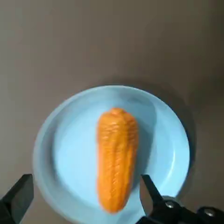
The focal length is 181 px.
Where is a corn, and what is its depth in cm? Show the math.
Position in the image: (116, 158)
Edges: (98, 160), (136, 160)
Size in pixels = 136 - 98 = 38 px
True size ≈ 3.9 cm
Depth = focal length × true size / size in pixels = 181 × 3.9 / 38 = 18.6 cm
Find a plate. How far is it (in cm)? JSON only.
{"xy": [167, 144], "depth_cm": 21.8}
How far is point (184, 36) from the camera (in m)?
0.197
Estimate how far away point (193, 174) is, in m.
0.231
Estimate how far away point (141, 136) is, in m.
0.216
